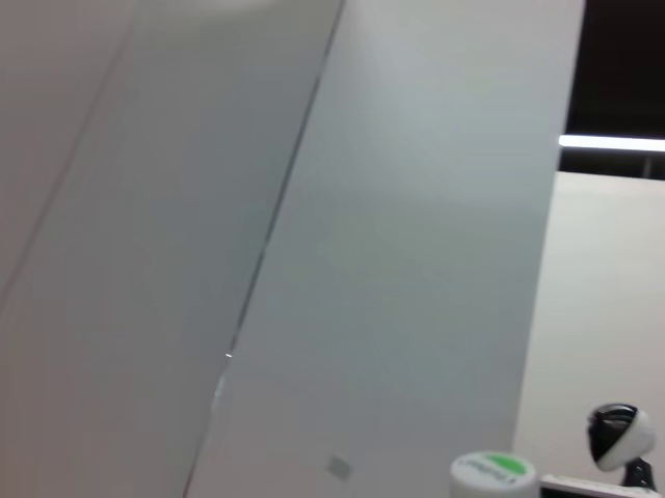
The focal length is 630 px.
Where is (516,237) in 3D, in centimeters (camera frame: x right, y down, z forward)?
(26.9, -2.1, 89.5)

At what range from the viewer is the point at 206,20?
78.4cm

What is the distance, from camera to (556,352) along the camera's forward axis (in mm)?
2446

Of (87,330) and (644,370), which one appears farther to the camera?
(644,370)

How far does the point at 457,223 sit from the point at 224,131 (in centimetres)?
35.6

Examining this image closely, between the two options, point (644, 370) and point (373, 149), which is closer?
point (373, 149)

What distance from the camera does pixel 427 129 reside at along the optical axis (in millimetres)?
1002

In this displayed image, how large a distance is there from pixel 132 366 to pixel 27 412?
0.477 feet

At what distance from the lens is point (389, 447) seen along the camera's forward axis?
32.10 inches

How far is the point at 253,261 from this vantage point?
3.136ft

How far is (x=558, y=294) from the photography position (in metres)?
2.533

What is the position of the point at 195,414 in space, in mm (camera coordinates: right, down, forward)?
(-175, 220, 858)

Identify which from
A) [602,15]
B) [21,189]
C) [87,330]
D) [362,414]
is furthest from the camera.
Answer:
[602,15]

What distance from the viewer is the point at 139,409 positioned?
2.436ft

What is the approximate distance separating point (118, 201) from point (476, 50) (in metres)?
0.658

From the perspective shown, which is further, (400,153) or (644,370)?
(644,370)

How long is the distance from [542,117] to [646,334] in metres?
1.772

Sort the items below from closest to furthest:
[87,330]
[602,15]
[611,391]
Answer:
[87,330] < [611,391] < [602,15]

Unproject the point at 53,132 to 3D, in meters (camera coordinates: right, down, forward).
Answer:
(-0.246, -0.108, 0.578)

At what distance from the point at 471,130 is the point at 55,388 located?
27.10 inches

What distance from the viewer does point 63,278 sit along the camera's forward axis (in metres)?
0.610

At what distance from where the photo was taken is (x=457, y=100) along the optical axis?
1012 mm

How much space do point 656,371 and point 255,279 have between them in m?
1.959
